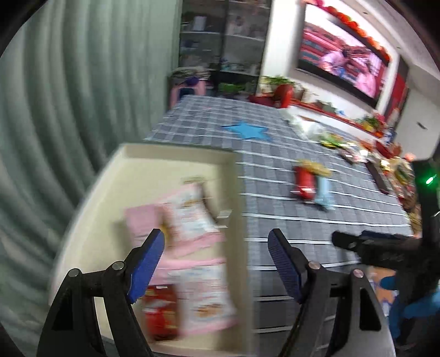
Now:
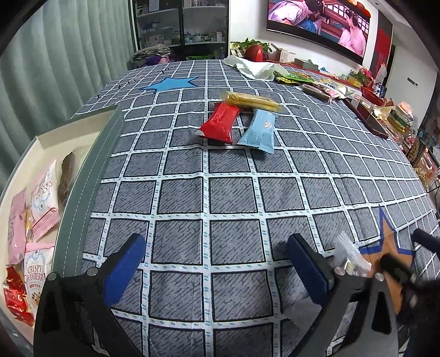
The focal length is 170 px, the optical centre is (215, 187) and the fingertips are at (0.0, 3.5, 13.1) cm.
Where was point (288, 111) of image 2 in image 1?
[333, 176]
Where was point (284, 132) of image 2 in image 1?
[334, 194]
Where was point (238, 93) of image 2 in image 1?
[310, 162]
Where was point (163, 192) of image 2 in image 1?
[286, 226]
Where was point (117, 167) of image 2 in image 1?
[248, 205]
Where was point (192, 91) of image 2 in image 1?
[270, 147]
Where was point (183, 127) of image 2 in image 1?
[279, 182]
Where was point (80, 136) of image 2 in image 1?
[186, 162]
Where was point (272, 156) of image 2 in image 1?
[331, 210]
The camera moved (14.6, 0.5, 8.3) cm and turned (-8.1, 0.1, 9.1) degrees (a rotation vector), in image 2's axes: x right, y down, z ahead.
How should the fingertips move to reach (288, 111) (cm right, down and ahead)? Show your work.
Same point in image 1: (333, 176)
Lens distortion: too large to triangulate
Depth by eye ≈ 22.4 cm
Right of the camera ≈ 11.2 cm
Down from the camera ≈ -11.7 cm
From the fingertips = (right, down, depth) - fingertips = (11.2, -11.7, 22.4) - (0.0, 3.5, 13.1) = (11.2, -15.2, 9.3) cm
Would the fingertips close on that exact spot? no
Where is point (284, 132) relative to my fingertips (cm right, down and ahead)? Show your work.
Same point in image 1: (334, 194)
Lens distortion: too large to triangulate
Depth by eye ≈ 19.0 cm
Right of the camera ≈ 8.6 cm
Down from the camera ≈ -6.8 cm
From the fingertips = (right, down, depth) - fingertips = (8.6, -6.8, 19.0) - (0.0, 3.5, 13.1) = (8.6, -10.3, 5.9) cm
Would the fingertips close on that exact spot? no
